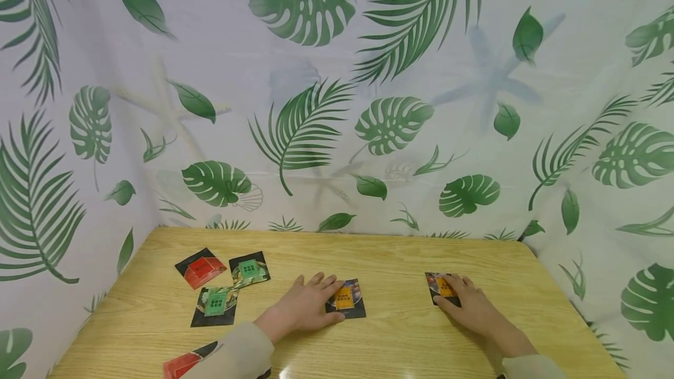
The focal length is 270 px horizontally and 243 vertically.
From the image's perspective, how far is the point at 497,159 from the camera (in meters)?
0.58

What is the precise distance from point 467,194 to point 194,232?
0.69 metres

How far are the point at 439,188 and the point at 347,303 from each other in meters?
0.34

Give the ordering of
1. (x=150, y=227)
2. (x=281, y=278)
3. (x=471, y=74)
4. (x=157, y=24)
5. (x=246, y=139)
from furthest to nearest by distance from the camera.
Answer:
(x=150, y=227)
(x=281, y=278)
(x=246, y=139)
(x=471, y=74)
(x=157, y=24)

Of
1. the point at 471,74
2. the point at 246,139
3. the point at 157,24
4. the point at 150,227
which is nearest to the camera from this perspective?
the point at 157,24

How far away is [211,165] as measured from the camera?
58.1 cm

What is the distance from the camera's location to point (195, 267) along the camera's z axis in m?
0.62

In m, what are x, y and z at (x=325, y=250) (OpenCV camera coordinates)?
(-0.005, 0.171, 0.678)

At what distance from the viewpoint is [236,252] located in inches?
25.97

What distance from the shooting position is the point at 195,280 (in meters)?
0.59

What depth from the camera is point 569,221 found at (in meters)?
0.60

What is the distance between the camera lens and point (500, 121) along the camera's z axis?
0.52 metres

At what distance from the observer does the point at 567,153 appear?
0.55 m

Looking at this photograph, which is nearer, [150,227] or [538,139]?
[538,139]

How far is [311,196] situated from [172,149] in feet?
1.02

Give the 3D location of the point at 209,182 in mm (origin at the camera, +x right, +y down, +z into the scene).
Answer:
(-264, -16, 608)

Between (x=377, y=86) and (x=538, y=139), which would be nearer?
(x=377, y=86)

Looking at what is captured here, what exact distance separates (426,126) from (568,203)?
15.57 inches

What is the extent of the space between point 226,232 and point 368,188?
395 mm

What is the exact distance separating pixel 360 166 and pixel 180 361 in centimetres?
51.0

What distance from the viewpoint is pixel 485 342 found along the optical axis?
0.53m

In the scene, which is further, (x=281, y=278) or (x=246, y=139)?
(x=281, y=278)

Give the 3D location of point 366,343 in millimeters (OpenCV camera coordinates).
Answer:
(71, 319, 508)
